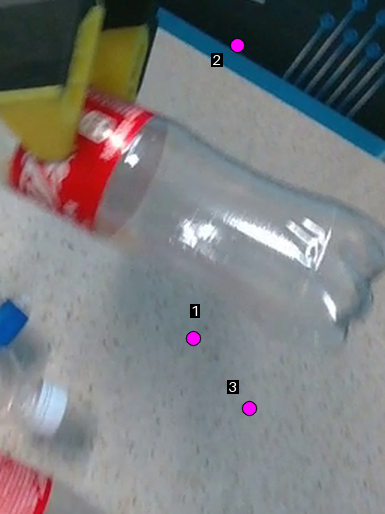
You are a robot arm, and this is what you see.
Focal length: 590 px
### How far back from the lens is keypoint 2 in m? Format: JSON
{"answer_m": 0.803}

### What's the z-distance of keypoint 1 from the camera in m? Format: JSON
{"answer_m": 0.457}

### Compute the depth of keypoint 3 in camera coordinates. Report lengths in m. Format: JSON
{"answer_m": 0.444}

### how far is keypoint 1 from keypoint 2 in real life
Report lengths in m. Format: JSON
{"answer_m": 0.494}

